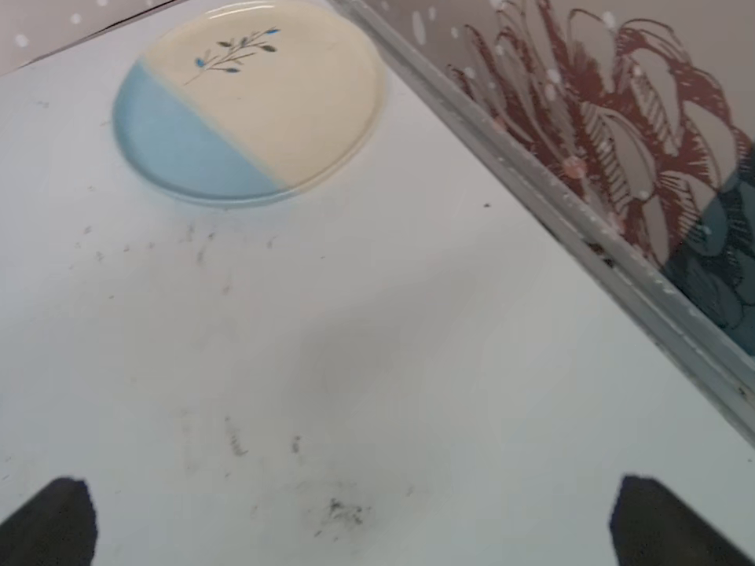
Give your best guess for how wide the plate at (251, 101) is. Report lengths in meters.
0.205 m
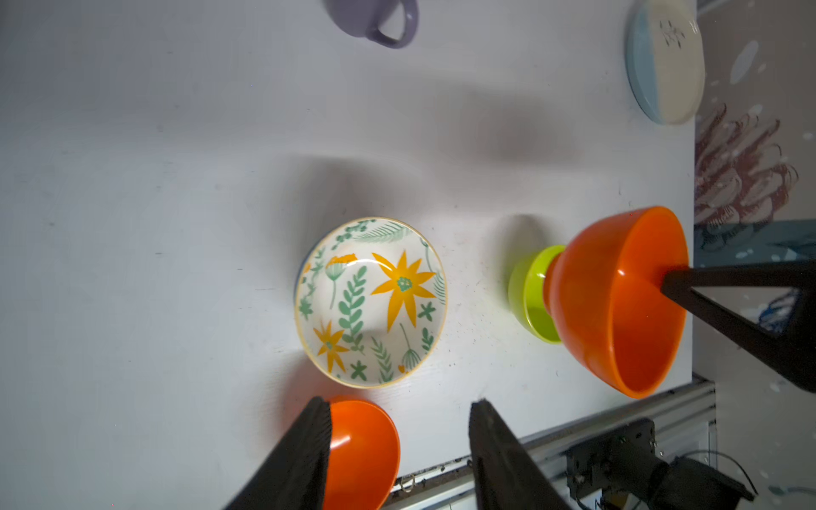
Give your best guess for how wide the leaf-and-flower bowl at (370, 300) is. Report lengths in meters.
0.121 m
